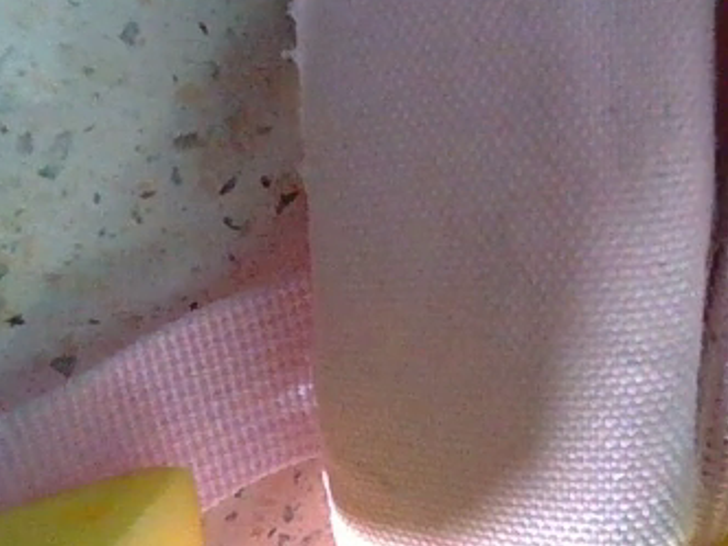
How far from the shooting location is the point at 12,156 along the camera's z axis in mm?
86

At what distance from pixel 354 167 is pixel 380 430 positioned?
0.085ft

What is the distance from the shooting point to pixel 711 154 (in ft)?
0.25

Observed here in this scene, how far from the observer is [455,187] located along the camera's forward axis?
0.07 m

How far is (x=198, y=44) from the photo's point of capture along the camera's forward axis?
0.10 m

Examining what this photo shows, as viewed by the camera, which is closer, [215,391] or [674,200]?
[674,200]

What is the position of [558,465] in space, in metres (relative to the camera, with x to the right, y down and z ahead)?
(0.018, 0.018, 0.078)

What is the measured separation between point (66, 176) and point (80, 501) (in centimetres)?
3.2

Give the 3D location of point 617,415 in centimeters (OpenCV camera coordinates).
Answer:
(2.3, 1.3, 7.7)

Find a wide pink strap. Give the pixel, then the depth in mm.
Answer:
(507, 209), 74 mm

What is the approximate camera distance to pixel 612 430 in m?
0.08

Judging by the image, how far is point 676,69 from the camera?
0.07 meters

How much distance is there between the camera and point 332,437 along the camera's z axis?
89mm

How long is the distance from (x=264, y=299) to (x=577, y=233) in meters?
0.04

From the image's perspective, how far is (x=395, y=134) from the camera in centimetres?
7.6

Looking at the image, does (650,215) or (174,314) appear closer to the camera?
(650,215)

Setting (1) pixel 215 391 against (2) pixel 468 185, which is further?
(1) pixel 215 391
